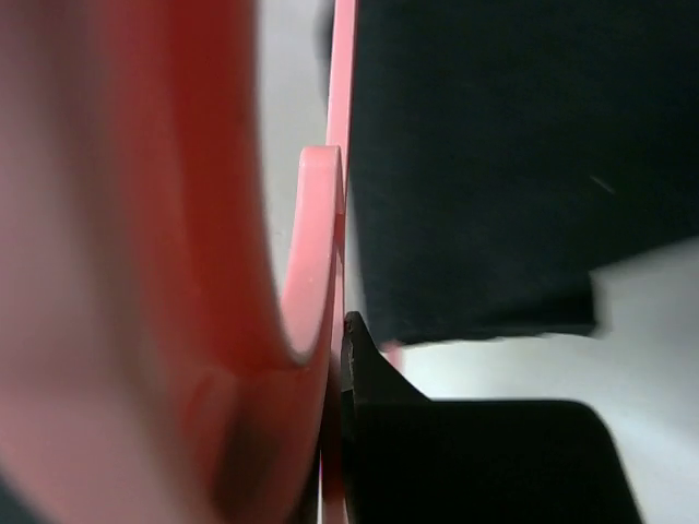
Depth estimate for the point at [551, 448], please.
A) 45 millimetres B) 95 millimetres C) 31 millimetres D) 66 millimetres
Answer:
C
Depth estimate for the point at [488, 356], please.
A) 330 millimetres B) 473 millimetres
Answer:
B
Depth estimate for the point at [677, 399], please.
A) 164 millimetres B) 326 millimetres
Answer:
B
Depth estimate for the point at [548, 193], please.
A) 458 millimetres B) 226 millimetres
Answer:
B
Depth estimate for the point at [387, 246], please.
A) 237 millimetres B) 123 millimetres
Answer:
A
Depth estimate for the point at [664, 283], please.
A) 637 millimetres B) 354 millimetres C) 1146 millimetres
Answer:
B
